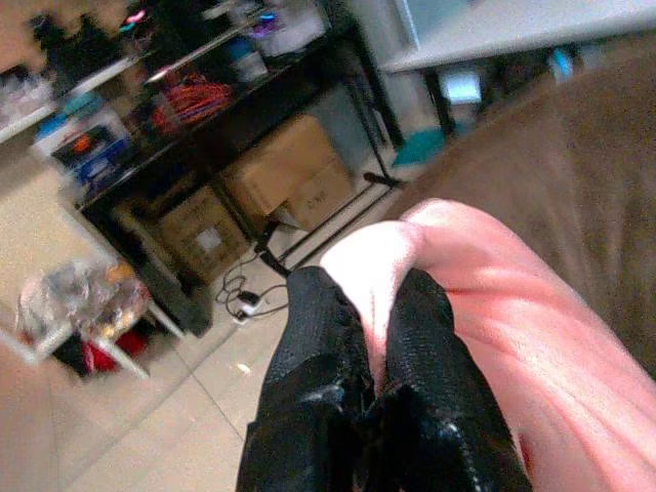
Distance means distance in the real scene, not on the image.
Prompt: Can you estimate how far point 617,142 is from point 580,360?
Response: 16.5 inches.

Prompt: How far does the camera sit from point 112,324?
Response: 61.1 inches.

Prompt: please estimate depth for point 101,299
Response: 59.4 inches.

